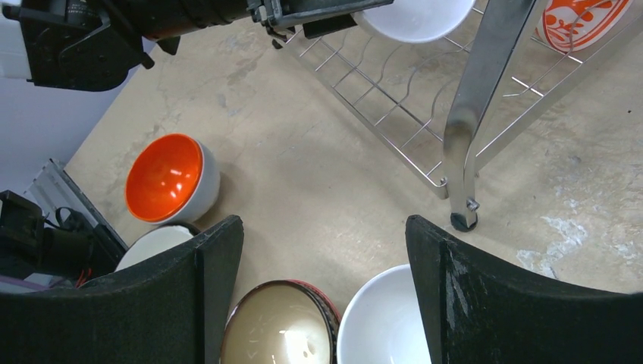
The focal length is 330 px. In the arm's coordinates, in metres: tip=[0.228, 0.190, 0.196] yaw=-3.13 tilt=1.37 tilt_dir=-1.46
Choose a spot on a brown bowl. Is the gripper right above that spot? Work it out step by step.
Brown bowl: pixel (278, 330)
Spot straight below the gripper: (388, 267)
Gap right in the image: about -0.119 m
Gap up in the image: about -0.039 m
Image right, in the arm's axes = (cos(yaw), sin(yaw)) = (cos(-3.13), sin(-3.13)) = (-1.000, -0.012)
Image up, in the arm's axes = (-sin(yaw), cos(yaw)) = (0.012, -1.000)
Move = gap right * image right + gap up * image up = -0.119 * (-1.000, -0.012) + (-0.039) * (0.012, -1.000) = (0.119, 0.040) m
Target = tip + move = (0.228, 0.190) + (0.119, 0.040) = (0.347, 0.230) m
Distance to move = sqrt(0.119^2 + 0.040^2) = 0.126 m
Lined up (within 0.02 m)? 0.126 >= 0.02, so no
